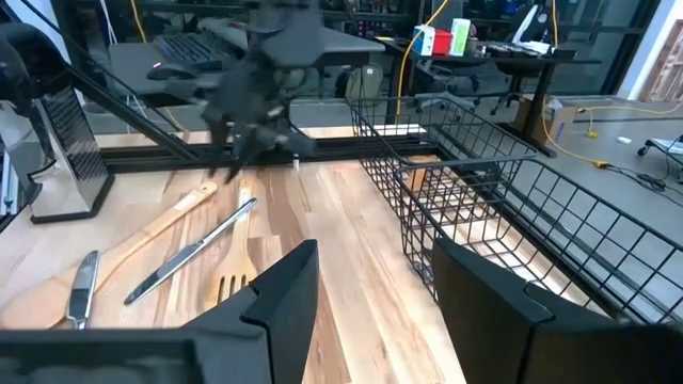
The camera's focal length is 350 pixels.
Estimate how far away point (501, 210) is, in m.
0.57
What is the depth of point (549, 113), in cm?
314.7
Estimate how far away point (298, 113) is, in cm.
336.4
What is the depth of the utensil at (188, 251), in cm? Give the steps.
True size ≈ 22.6 cm
Edges: (124, 303), (255, 199)
Apparent size = √((255 − 124)² + (303 − 199)²) = 167 px
Distance = focal length × true size ÷ apparent size = 350 × 22.6 ÷ 167 = 47.4 cm
